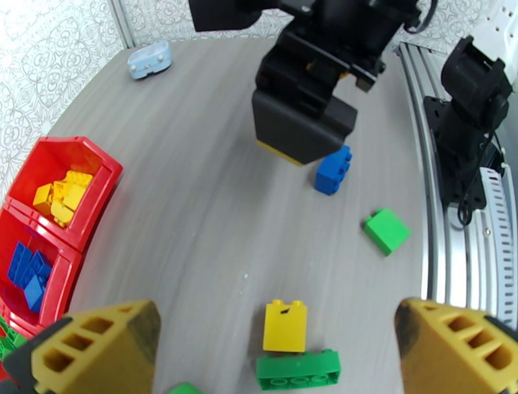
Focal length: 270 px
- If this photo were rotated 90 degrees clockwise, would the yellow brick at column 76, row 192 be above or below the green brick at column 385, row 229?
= above
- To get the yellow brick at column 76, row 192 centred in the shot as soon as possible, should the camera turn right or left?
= left
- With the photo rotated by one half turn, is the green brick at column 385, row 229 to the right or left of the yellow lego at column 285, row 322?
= left
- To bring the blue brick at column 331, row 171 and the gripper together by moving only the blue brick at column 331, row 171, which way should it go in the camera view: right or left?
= left
